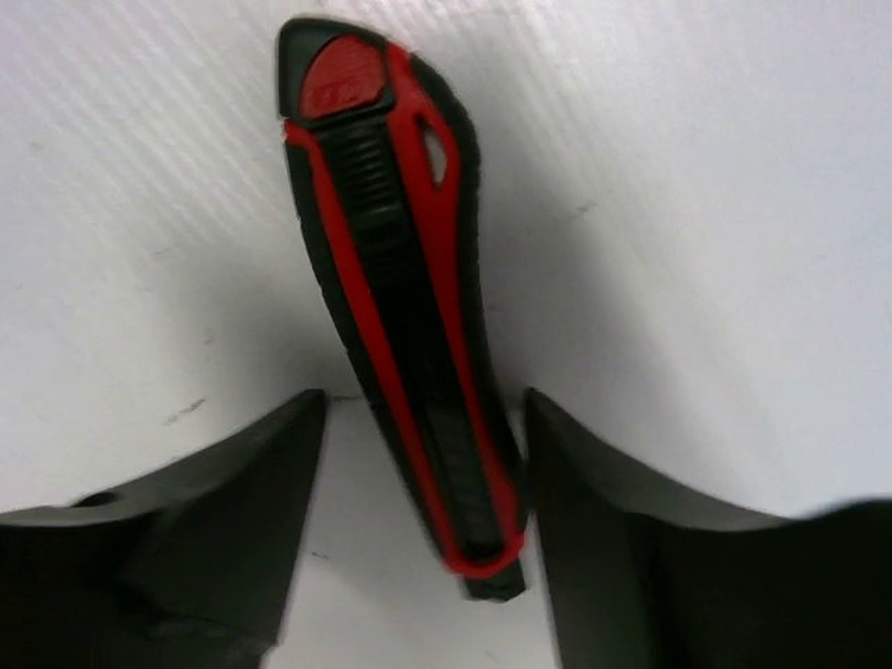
(1) Check the distance from my fingertips to the red-and-black cutter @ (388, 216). (Unit: inches) Roughly is fine.
Solution: 2
